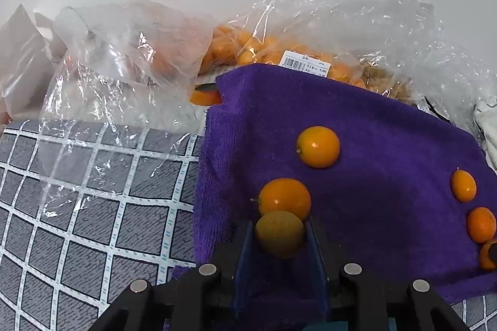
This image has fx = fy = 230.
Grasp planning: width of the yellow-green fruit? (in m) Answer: 0.025
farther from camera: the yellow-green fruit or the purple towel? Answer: purple towel
